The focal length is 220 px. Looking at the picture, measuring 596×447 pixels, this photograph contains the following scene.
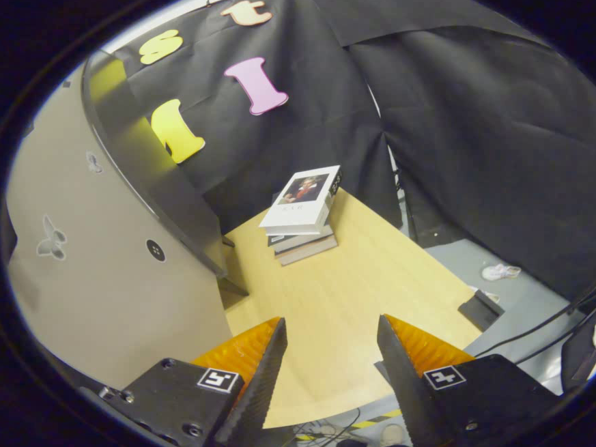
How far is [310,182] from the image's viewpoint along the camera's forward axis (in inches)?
22.45

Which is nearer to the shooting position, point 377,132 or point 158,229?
point 158,229

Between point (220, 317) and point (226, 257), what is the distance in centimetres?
37.8

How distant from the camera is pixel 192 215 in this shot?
1.470ft

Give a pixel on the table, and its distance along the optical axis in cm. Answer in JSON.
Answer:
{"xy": [338, 285], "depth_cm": 40.3}

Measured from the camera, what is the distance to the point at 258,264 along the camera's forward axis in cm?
56.3

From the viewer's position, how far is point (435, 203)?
907 mm

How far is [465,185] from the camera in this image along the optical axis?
673mm

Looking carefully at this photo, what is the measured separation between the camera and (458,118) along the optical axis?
1.691 feet

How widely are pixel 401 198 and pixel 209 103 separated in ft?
3.34

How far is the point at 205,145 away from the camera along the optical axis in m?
0.67

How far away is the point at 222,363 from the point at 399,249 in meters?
0.40

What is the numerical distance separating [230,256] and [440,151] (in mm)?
857

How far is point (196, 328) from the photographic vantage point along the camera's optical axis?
0.22 meters

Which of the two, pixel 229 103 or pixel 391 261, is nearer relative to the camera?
pixel 391 261

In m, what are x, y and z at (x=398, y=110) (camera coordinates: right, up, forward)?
(0.367, 0.507, 0.687)

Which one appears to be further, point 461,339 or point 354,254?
point 354,254

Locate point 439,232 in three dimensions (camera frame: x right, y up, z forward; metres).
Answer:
(0.729, -0.043, 0.976)
